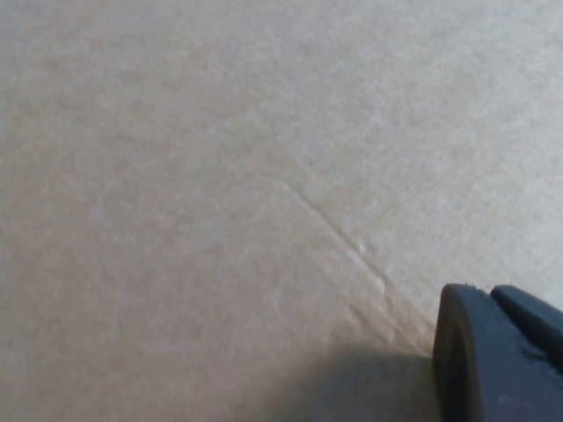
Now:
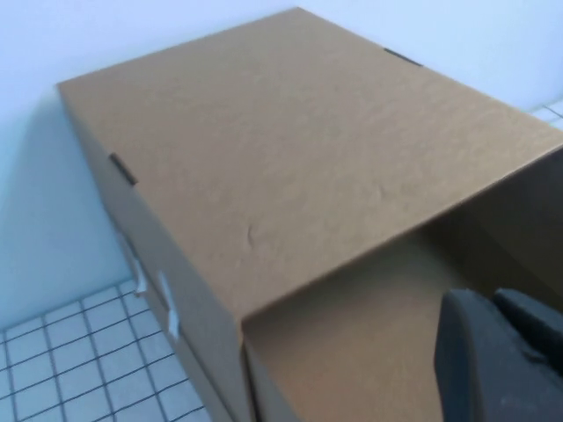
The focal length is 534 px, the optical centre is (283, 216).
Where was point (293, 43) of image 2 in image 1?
out of view
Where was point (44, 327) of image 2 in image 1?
out of view
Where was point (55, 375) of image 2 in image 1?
out of view
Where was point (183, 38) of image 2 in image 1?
out of view
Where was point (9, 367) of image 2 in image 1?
out of view
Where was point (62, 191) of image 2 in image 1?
out of view
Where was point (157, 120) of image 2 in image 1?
out of view
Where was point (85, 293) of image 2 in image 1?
out of view
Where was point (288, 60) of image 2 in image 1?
out of view
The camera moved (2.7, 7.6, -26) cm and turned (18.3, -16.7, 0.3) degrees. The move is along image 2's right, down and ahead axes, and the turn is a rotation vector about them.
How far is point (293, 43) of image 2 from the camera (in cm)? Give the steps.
In image 1: out of view, so can't triangulate
Depth ≈ 52.3 cm
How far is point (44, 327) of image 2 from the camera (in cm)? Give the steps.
In image 1: out of view, so can't triangulate
Depth ≈ 69.4 cm
